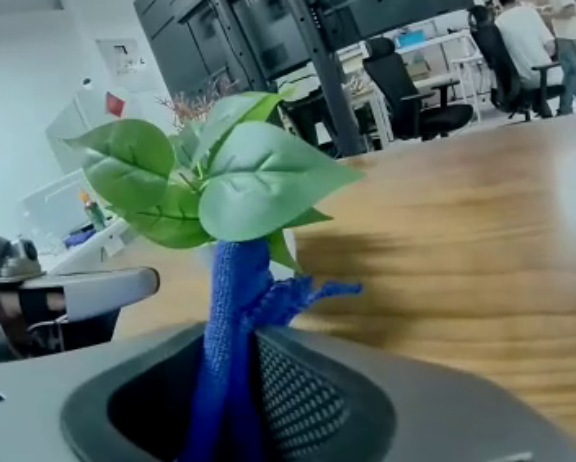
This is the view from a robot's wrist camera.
The spot at (131, 159) — depth in centimetres? Roughly is fine.
12
Next: the spot at (56, 2) or the spot at (225, 4), which is closer to the camera?
spot at (225, 4)
How far would I have to move to get from the spot at (131, 159) to the spot at (225, 4) in a straight line in centimetres? Roughly is fine.
77
Can you tell how much farther the camera is from the spot at (154, 85) than from the spot at (395, 0) in centimetres? Roughly is fine.
132
What's the spatial distance between the spot at (382, 191) and the spot at (154, 85) in centimetres? Roughly is fine.
235
